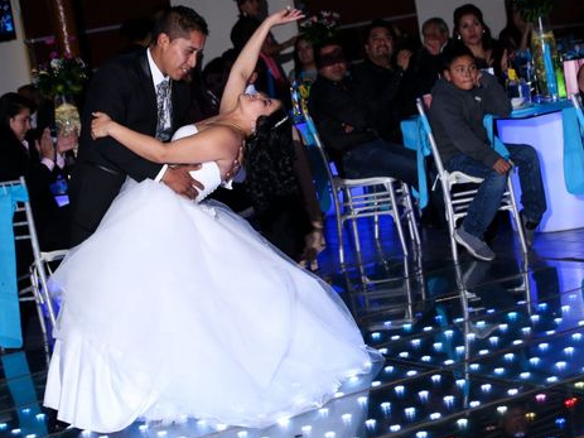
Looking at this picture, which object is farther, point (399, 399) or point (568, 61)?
point (568, 61)

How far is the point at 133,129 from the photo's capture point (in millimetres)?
4509

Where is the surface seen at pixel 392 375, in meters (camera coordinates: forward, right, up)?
(4.40, 0.37, -0.57)

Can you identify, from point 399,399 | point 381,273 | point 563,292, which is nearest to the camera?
point 399,399

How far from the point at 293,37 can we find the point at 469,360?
710 centimetres

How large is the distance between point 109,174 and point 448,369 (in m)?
1.45

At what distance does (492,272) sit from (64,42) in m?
5.61

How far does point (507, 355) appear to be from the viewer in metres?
4.39

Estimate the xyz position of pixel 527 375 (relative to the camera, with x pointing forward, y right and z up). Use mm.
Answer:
(4069, 792, -525)

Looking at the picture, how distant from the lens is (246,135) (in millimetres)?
4425

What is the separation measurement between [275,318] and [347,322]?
421 millimetres

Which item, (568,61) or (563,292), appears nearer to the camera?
(563,292)

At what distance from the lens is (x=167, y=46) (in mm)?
4386

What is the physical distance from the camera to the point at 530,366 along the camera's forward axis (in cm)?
417

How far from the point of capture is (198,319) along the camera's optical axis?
4.13 meters

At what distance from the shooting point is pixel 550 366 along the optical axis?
13.5ft

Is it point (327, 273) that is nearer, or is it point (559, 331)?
point (559, 331)

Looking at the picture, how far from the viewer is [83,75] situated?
779cm

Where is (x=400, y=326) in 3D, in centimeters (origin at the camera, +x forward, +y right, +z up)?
(523, 47, -46)

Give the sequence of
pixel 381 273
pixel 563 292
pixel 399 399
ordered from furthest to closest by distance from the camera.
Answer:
1. pixel 381 273
2. pixel 563 292
3. pixel 399 399

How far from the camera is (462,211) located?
7486mm

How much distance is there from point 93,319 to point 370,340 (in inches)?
53.2

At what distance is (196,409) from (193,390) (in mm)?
73
